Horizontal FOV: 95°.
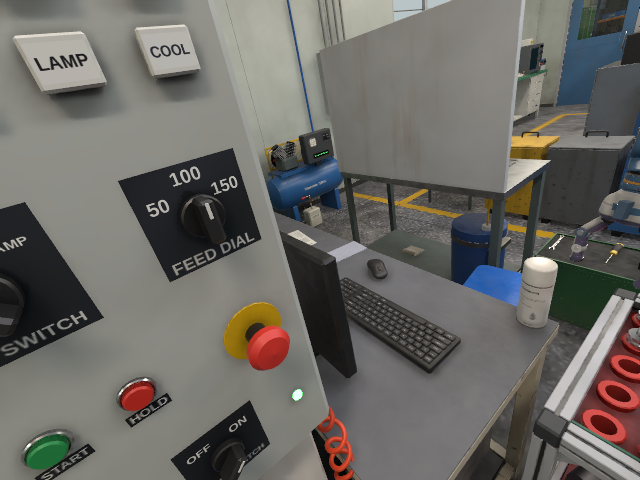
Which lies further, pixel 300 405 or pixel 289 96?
pixel 289 96

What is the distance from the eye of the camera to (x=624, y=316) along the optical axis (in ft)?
2.268

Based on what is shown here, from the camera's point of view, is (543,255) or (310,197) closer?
(543,255)

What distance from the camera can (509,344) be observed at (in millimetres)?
718

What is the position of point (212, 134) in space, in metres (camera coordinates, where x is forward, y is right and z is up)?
(0.226, -0.082, 0.081)

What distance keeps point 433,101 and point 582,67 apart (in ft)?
23.771

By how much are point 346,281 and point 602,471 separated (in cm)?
70.6

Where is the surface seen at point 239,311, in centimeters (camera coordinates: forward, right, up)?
(28.0, -7.6, -6.8)

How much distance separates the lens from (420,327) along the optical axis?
2.591 ft

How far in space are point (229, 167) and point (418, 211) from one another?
3134 millimetres

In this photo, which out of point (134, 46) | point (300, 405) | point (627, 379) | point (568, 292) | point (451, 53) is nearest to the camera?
point (134, 46)

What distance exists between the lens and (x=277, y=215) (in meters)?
1.802

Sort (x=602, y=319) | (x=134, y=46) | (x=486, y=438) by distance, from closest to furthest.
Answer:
(x=134, y=46) → (x=602, y=319) → (x=486, y=438)

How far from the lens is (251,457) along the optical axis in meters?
0.343

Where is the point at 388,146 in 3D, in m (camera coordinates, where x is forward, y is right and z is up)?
(1.671, 0.387, 0.528)

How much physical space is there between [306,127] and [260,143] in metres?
0.644

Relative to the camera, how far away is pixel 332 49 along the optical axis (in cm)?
169.7

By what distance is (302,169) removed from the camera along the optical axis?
319.2cm

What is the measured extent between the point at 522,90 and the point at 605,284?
5.630 metres

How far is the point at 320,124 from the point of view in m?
3.671

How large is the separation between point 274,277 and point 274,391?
142 mm

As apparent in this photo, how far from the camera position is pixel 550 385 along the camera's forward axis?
1.317 metres
